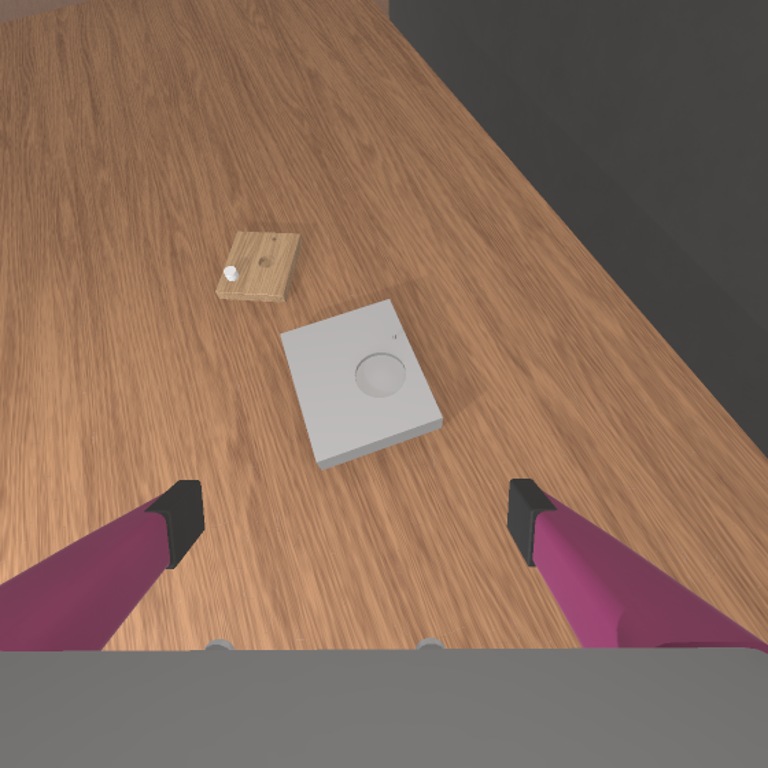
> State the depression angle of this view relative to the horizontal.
roughly 63°
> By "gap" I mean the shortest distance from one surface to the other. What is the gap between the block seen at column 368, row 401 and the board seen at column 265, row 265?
roughly 6.5 cm
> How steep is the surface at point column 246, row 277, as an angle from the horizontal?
roughly 1°
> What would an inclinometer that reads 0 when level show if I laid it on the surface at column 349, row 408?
roughly 0°
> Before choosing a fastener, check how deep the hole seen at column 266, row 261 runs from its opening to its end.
roughly 0.8 cm
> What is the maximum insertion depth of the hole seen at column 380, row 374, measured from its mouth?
roughly 0.6 cm
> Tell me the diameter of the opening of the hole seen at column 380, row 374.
roughly 5.5 cm
